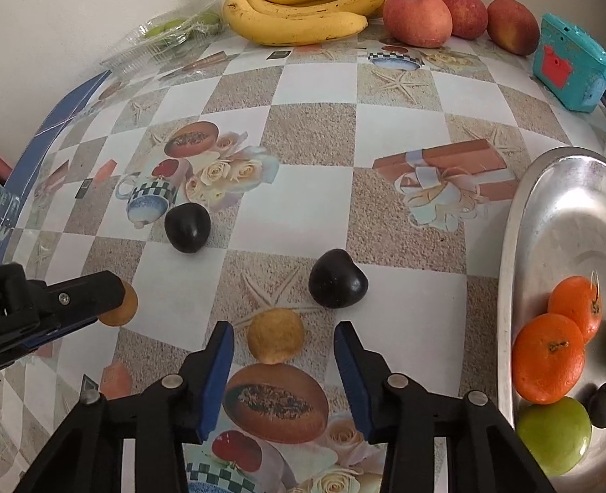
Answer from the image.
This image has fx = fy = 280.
Camera-wise, the surface at (457,244) or the yellowish round fruit @ (276,336), which is closer?
the yellowish round fruit @ (276,336)
From where the camera sits, does the surface at (383,140) lie nearer than the surface at (460,356)? Write 1 for yes and 0 for no.
0
need distance the tray @ (510,263) to the yellowish round fruit @ (276,336)
approximately 4.2 in
Say how far the surface at (383,140) is from the surface at (460,356).
approximately 5.3 in
In terms of distance from the camera, by what margin does the surface at (476,215) exceed the tray @ (510,263)?
approximately 1.7 in
How far back from the surface at (117,42) is the surface at (85,75) along the optical axis?
approximately 2.2 in
From where this photo was taken, how far away is the surface at (484,312)?
approximately 4.6 in
What's the as-the-crow-flies distance from the surface at (85,75) to the surface at (117,42)?
approximately 5.7 in
